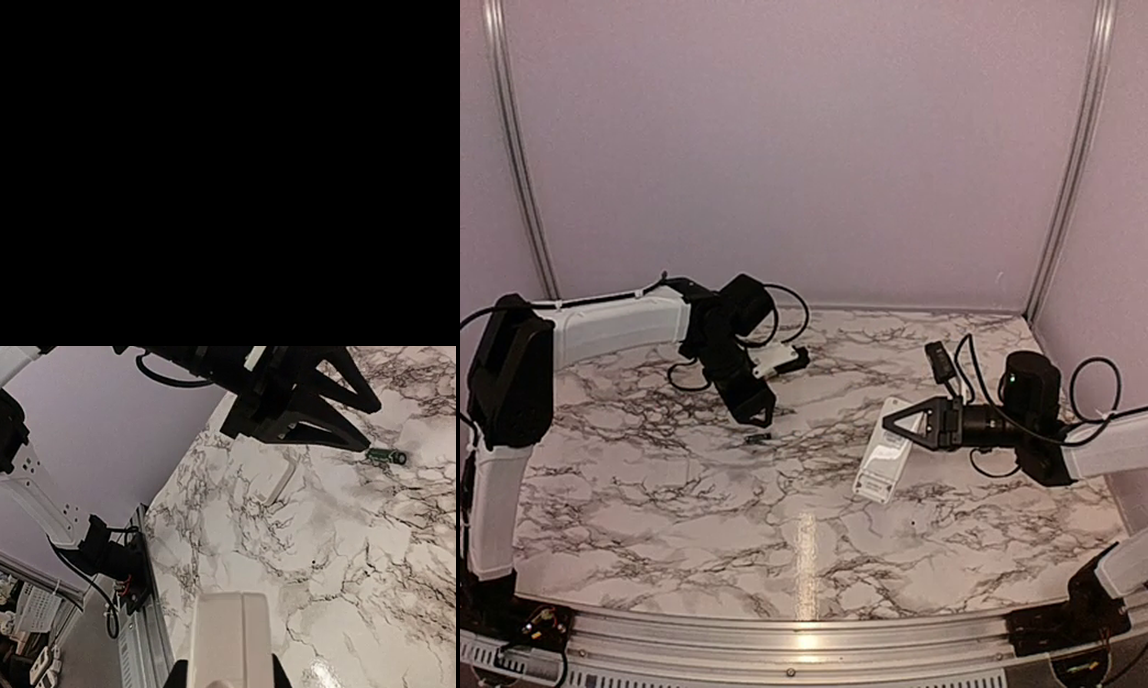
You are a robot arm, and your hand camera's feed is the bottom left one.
Input: The surface at <189, 428> is how far from the camera, in mm?
Output: 792 mm
Input: The green battery at pixel <385, 454> is how far from the camera, in mm?
Output: 297 mm
Input: The remote control at pixel <224, 662> is how far from the camera, in mm?
Output: 66 mm
